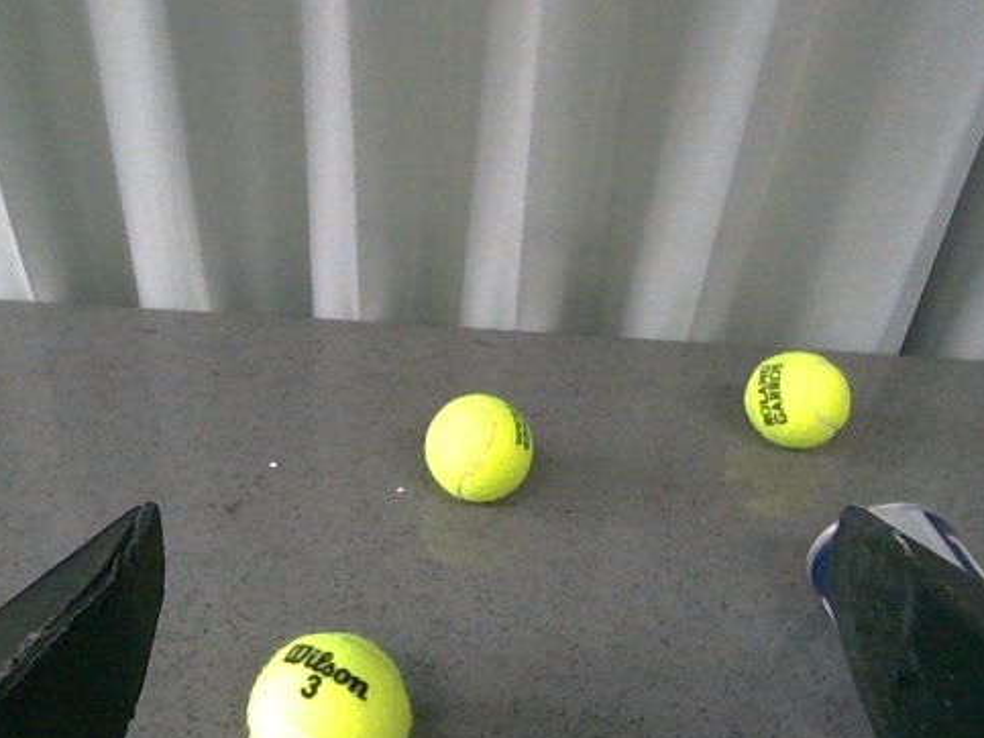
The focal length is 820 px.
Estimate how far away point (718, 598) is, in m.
0.464
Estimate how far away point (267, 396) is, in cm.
61.9
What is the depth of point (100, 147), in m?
0.675
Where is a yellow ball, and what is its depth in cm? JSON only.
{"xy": [326, 702], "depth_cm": 32.6}
